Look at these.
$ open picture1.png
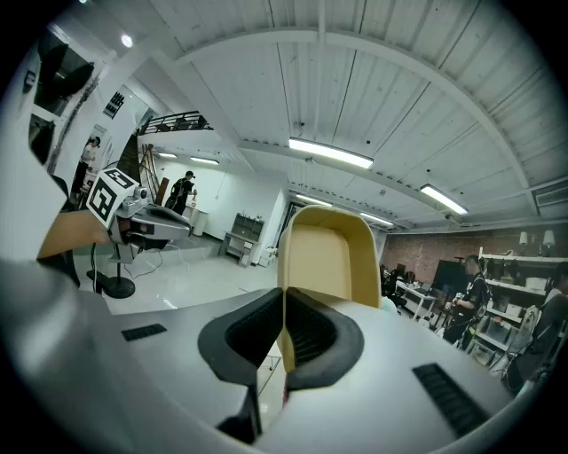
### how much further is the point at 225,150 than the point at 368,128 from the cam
2.17 meters, approximately.

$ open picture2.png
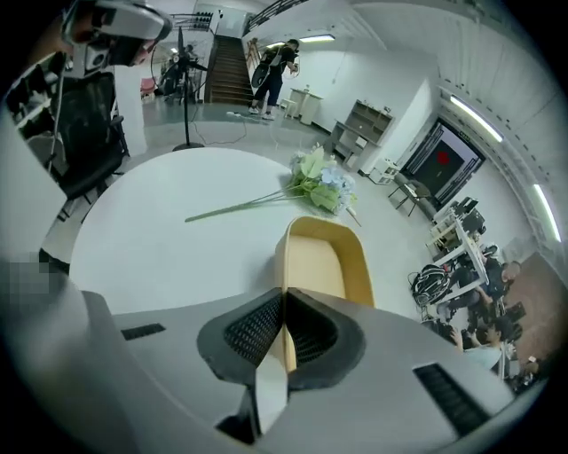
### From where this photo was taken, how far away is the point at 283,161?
1.97 meters.

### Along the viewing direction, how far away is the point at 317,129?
About 3.01 meters.

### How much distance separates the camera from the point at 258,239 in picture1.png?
3.85 meters.

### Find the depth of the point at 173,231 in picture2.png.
That's 0.24 meters.

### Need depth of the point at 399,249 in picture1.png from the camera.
Roughly 4.21 meters.

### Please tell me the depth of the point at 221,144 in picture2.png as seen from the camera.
Depth: 1.80 meters.

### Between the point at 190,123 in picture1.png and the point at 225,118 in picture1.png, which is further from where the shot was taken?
The more distant is the point at 190,123 in picture1.png.

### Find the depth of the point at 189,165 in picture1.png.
Estimated at 4.55 meters.

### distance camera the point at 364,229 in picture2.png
Close to 1.55 meters.

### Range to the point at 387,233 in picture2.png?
That's 1.67 meters.

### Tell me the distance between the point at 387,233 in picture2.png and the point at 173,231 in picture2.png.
About 2.24 meters.

